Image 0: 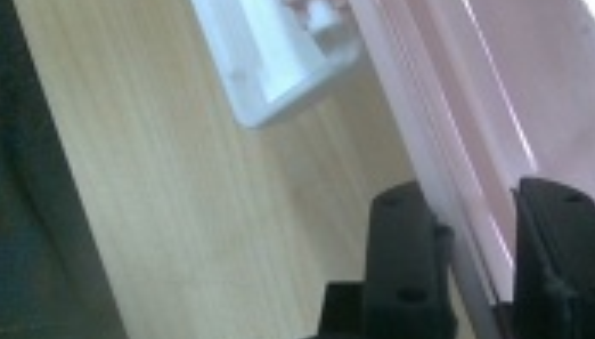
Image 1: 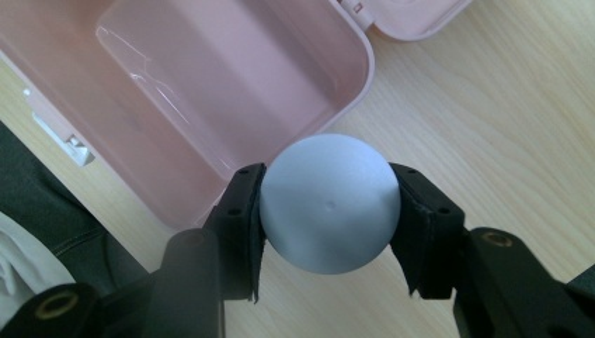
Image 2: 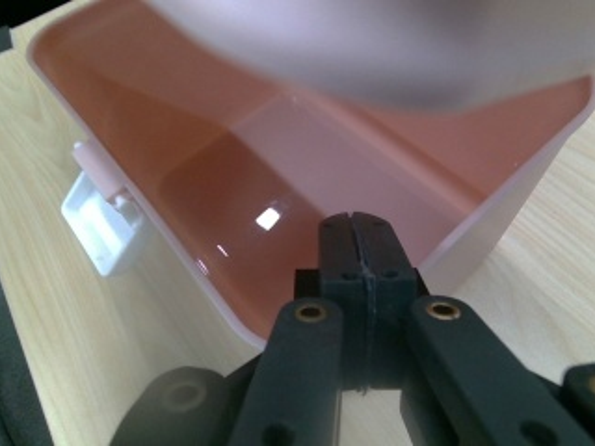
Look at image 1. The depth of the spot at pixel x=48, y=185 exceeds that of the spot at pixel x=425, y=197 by 30.2 cm.
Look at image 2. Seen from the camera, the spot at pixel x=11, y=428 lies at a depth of 31.2 cm.
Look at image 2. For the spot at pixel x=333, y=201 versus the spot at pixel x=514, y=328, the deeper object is the spot at pixel x=333, y=201.
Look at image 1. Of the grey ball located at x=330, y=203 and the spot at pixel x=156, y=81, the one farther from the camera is the spot at pixel x=156, y=81.
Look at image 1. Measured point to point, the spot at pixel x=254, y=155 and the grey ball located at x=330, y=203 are 22.1 cm apart.
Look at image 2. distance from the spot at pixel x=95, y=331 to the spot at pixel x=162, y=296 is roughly 4.5 cm
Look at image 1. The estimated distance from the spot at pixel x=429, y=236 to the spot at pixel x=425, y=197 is 1.1 cm.
